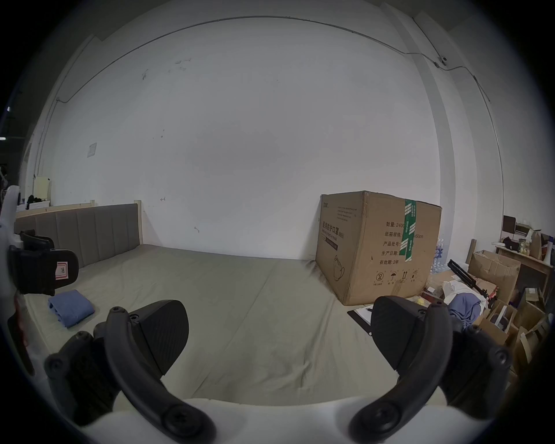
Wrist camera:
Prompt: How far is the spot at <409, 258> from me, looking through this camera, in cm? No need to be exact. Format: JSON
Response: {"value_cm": 60}

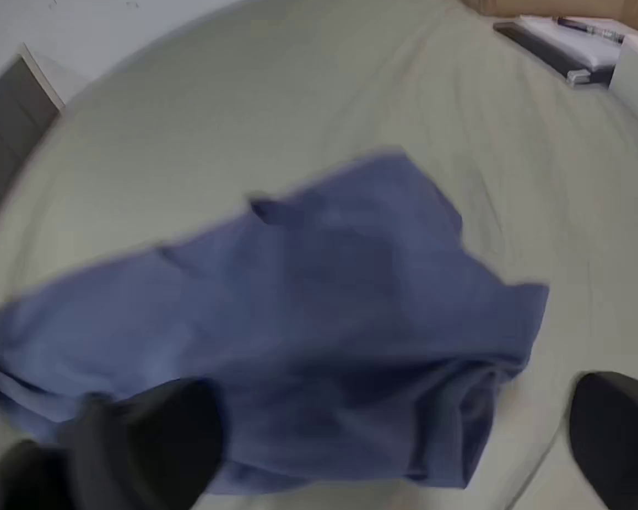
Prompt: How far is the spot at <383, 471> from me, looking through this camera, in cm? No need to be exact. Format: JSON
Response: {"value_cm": 12}

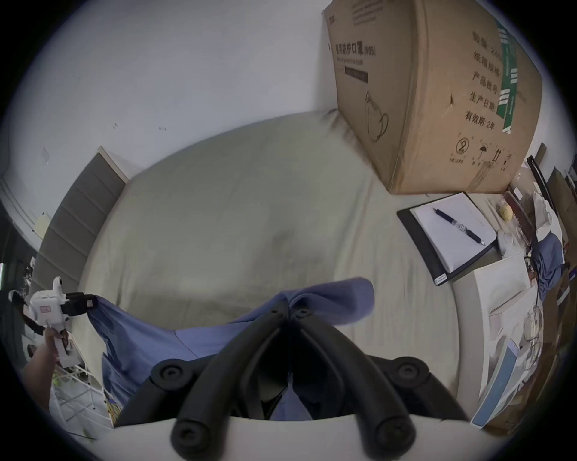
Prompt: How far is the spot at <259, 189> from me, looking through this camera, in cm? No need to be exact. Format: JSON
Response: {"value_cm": 41}

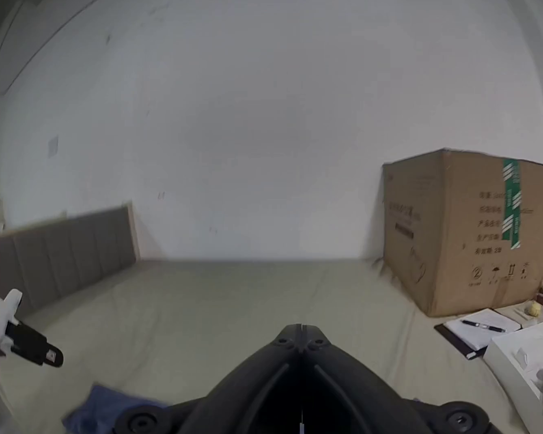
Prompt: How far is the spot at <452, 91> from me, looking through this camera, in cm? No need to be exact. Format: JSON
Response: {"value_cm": 90}

